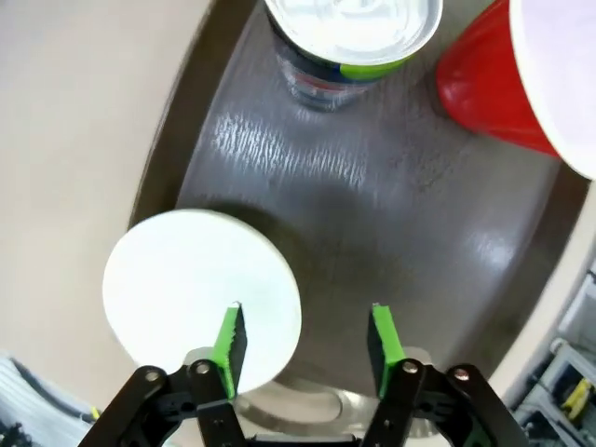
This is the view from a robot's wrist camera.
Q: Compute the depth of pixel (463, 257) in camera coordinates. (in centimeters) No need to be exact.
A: 22 centimeters
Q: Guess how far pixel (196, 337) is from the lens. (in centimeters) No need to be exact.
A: 17 centimeters
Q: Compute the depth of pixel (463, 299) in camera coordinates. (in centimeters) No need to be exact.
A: 22 centimeters
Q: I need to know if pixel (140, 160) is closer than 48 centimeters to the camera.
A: yes
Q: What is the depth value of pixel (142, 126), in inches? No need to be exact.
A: 8 inches
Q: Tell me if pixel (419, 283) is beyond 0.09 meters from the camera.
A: yes
